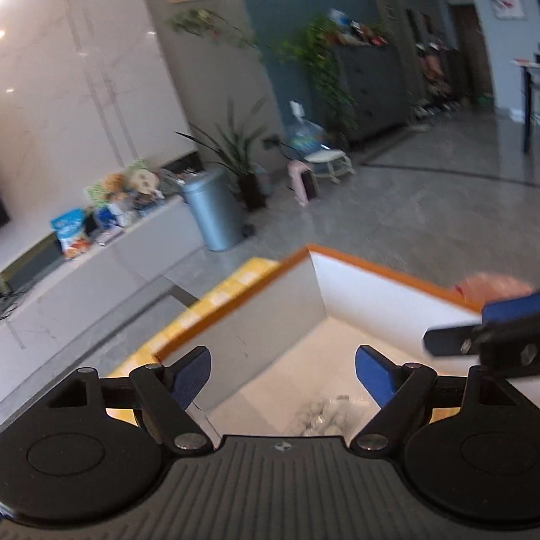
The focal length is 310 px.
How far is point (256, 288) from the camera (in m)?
0.320
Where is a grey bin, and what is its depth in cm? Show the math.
Position in the image: (217, 212)
Edges: (200, 173), (233, 245)
Apparent size = sqrt((233 - 200)**2 + (245 - 173)**2) = 79 px
Actual size ~ 40.8 cm
Distance from the camera = focal length * actual size / apparent size = 310 * 40.8 / 79 = 160.1 cm
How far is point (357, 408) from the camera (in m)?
0.274
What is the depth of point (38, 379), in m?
1.123
